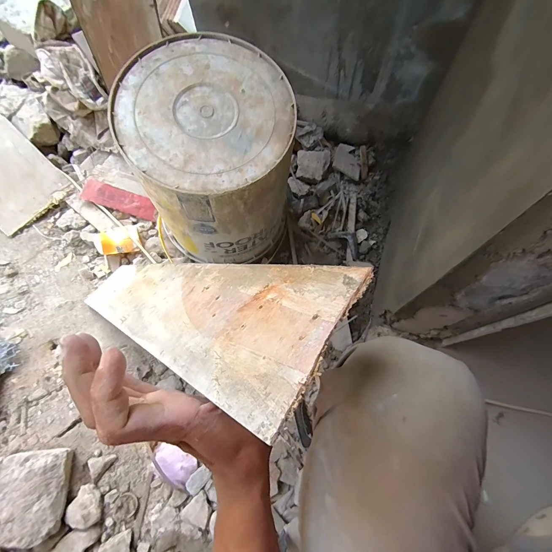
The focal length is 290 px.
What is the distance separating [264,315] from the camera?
21.2 centimetres

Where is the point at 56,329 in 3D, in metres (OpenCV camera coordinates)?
(-0.517, 0.126, 0.686)

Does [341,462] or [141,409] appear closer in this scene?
[141,409]

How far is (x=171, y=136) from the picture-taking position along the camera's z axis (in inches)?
16.33

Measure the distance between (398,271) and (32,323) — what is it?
0.824m

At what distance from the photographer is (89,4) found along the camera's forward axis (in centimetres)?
52.4

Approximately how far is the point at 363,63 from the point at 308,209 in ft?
1.156

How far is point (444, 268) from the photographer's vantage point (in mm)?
363

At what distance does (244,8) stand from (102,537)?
3.664 feet

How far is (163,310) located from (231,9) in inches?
28.15

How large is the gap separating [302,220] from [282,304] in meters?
0.626

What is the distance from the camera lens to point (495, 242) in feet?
0.921

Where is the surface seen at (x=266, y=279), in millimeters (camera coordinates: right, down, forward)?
(-8, 3, 246)

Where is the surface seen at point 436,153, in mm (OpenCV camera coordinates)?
(300, -228, 544)

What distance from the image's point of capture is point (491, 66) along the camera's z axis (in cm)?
39.1

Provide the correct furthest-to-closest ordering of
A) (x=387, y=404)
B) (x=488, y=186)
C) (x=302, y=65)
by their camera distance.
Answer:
(x=302, y=65), (x=488, y=186), (x=387, y=404)

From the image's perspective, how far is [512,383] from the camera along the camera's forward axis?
589mm

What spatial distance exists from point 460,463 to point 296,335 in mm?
151

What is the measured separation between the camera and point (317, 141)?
0.843m

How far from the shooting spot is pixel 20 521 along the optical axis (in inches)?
19.59

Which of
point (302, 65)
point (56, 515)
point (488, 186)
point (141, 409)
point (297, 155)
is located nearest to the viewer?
point (141, 409)

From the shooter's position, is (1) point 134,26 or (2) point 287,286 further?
(1) point 134,26

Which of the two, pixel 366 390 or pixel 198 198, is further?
pixel 198 198
